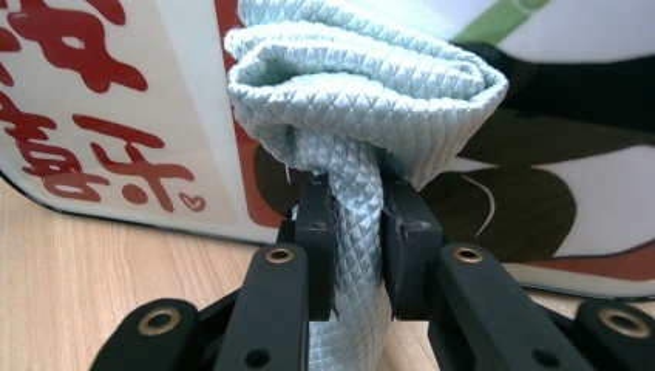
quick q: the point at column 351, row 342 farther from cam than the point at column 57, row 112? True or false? false
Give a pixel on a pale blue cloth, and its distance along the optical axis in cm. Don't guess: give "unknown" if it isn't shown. column 363, row 85, 8 cm
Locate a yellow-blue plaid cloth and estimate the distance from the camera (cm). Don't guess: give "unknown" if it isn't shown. unknown
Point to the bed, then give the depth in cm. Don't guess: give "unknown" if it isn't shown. unknown
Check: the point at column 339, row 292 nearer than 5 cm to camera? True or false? false
